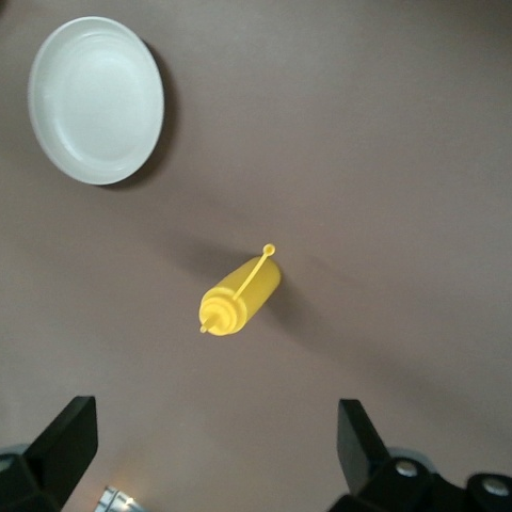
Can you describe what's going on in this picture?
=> A camera looks down on a plain grey-brown surface holding a white plate at the upper left and a yellow squeeze bottle near the middle. Two black gripper fingers reach in from the bottom corners, and part of a shiny, silvery object shows at the bottom edge between them.
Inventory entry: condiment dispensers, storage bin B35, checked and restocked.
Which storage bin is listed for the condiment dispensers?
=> Bin B35
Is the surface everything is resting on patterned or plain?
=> Plain, with no obvious pattern
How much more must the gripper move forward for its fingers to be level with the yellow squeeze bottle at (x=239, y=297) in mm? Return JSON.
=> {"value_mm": 222}
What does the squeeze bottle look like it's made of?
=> It seems to be made of plastic.
